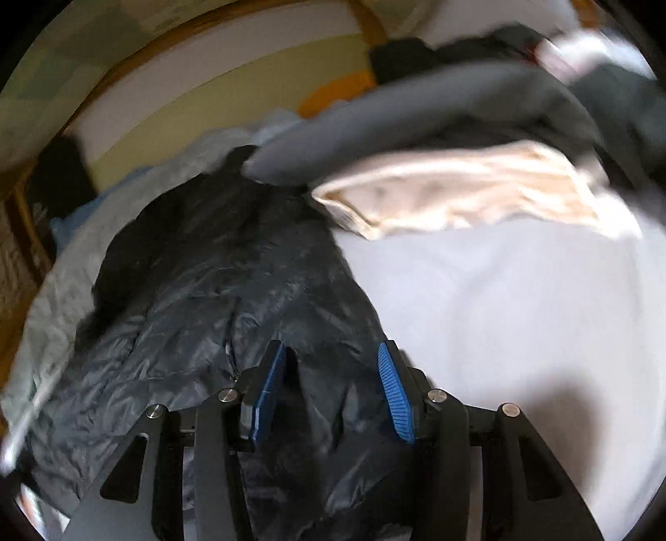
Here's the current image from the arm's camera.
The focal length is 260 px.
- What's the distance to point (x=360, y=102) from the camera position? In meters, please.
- about 0.155 meters
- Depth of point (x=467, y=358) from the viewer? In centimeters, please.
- about 9.9 centimeters
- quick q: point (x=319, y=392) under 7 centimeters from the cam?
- no
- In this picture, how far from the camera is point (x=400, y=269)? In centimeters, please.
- about 15.8 centimeters
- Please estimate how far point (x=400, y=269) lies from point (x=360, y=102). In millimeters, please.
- about 127 millimeters
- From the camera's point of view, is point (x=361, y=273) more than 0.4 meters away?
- no
